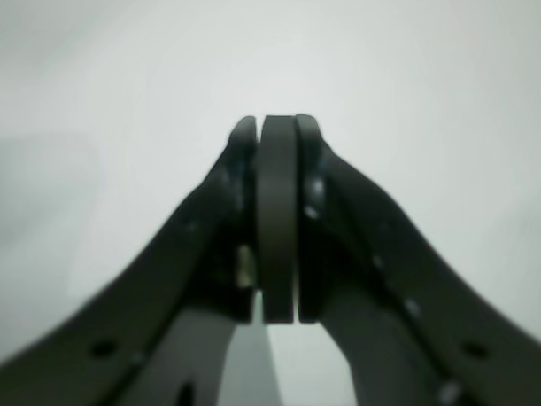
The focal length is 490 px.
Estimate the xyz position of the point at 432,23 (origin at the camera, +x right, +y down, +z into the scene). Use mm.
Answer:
(72, -79, 205)

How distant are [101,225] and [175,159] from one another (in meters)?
0.038

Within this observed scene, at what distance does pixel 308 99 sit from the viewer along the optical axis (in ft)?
0.664

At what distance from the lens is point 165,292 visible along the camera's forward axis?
7.0 cm

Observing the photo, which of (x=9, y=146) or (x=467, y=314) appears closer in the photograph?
(x=467, y=314)

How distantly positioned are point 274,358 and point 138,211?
3.17 inches

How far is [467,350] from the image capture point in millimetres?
57

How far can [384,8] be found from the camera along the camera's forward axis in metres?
0.203

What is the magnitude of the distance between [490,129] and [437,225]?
0.164 feet

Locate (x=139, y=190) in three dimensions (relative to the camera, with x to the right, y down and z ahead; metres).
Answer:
(-0.051, -0.005, 0.198)

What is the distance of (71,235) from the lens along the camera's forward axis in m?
0.197

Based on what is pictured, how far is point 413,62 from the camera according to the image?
205 mm

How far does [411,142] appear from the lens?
0.207m

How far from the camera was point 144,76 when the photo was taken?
7.78 inches

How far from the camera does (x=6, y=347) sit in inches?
7.72

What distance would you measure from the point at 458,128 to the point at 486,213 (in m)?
0.041

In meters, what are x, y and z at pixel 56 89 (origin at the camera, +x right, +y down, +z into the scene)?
(-0.082, -0.045, 0.195)

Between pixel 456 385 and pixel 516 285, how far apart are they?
188 mm

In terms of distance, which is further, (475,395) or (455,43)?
(455,43)

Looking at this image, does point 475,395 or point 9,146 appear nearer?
point 475,395

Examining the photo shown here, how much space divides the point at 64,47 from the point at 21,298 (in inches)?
3.85
